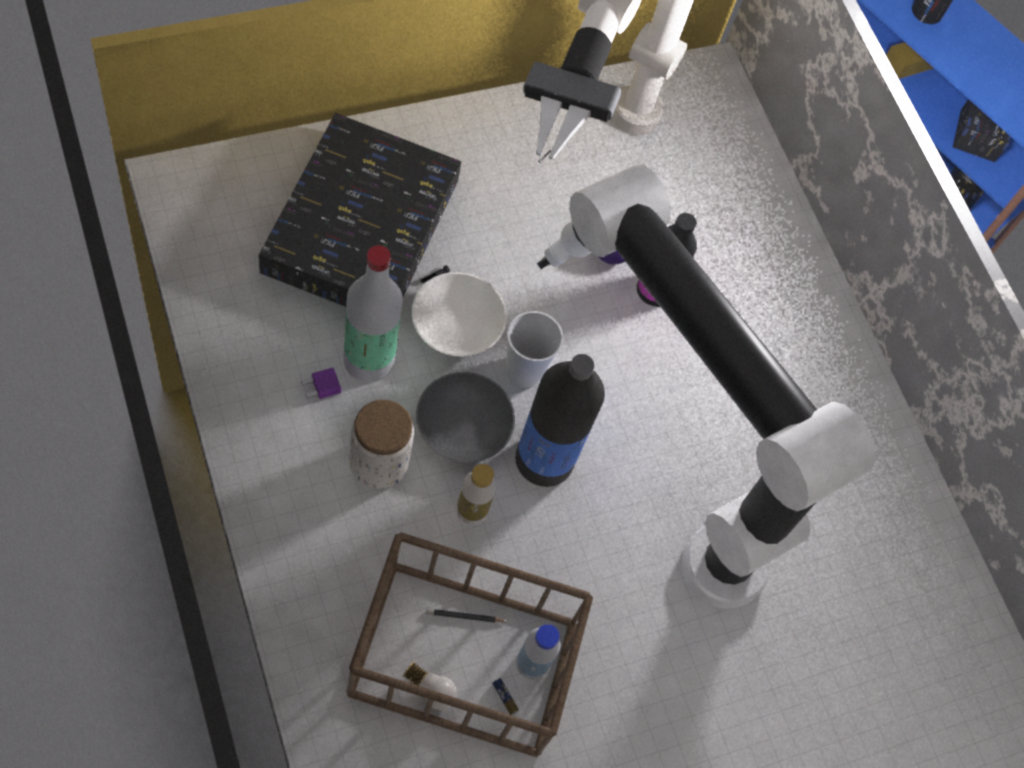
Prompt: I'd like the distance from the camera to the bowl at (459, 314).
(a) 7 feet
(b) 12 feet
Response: (a)

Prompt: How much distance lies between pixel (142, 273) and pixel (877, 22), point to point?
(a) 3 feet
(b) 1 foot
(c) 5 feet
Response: (c)

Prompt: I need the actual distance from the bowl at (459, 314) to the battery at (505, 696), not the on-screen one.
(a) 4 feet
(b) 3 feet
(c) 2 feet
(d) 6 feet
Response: (c)

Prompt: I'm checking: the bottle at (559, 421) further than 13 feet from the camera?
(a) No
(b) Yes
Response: (a)

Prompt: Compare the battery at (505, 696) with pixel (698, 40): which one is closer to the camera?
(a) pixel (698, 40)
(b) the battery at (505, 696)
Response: (b)

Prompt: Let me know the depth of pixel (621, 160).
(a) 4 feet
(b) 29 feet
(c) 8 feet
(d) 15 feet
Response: (c)

